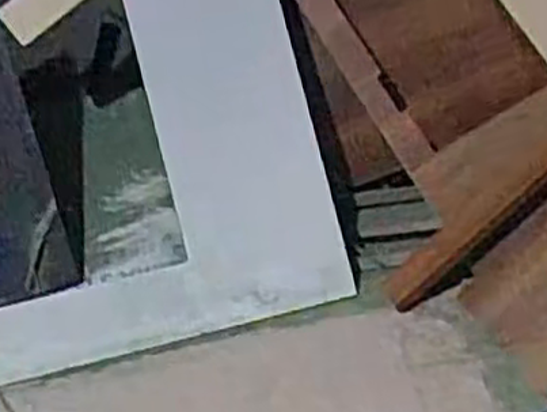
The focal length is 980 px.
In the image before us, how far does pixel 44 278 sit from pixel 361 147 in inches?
18.00

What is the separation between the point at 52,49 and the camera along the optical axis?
122.2 centimetres

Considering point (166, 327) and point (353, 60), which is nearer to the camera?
point (166, 327)

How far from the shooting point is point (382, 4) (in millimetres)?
1390

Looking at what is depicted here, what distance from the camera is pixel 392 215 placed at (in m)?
1.36

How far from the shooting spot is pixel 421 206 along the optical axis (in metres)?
1.35

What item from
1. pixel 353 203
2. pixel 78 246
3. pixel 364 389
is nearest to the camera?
pixel 364 389

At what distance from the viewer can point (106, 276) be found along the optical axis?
1218 mm

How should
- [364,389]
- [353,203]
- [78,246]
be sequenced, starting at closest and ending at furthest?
[364,389], [78,246], [353,203]

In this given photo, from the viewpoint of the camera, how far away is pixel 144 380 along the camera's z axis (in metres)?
1.13

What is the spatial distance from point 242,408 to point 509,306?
33.9cm

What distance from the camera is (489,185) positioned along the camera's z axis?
127.4 centimetres

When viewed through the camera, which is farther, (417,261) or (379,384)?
(417,261)

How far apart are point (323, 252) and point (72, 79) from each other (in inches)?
15.98

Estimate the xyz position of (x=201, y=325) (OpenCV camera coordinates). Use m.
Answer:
(-0.088, 0.147, 1.196)

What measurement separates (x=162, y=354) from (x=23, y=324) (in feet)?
0.56

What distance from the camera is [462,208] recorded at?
1292 millimetres

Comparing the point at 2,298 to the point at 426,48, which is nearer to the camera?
the point at 2,298

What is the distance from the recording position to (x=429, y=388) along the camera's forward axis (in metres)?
1.09

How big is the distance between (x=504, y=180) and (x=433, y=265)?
0.14m

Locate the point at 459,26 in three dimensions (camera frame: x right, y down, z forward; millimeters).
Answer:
(261, -253, 1415)

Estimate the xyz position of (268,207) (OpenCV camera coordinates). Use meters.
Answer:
(-0.008, 0.002, 1.314)

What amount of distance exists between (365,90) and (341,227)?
0.19 meters
